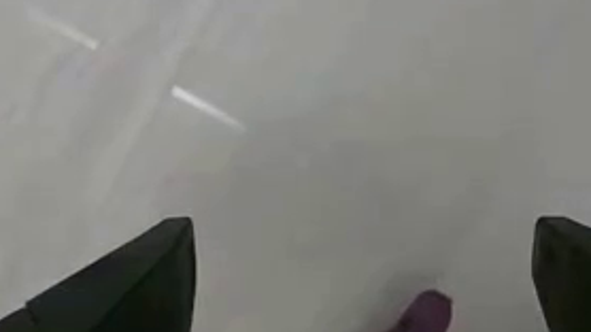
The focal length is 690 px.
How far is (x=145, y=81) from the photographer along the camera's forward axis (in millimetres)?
257

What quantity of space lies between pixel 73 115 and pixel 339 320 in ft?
0.411

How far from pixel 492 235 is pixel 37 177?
172mm

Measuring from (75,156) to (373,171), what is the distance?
0.111m

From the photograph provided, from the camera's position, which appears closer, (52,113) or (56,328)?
(56,328)

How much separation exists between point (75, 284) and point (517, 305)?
0.216m

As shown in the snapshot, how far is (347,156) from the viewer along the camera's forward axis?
0.260 metres

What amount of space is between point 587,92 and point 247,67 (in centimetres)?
13.0

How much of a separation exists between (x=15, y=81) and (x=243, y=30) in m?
0.087

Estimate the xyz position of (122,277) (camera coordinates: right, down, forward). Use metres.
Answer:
(-0.021, 0.013, 0.083)

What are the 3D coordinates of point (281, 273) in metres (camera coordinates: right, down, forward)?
(-0.005, 0.040, 0.261)

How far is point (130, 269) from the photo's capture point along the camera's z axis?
0.279 feet

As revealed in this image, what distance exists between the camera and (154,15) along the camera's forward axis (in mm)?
256

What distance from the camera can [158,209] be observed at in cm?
25.8

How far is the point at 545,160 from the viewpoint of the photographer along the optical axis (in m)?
0.262

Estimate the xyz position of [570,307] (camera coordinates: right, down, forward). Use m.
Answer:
(0.038, 0.020, 0.096)

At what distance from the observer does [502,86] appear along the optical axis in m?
0.261

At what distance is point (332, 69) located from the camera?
0.259 meters

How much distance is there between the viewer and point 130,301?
0.078 metres

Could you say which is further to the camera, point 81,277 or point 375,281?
point 375,281
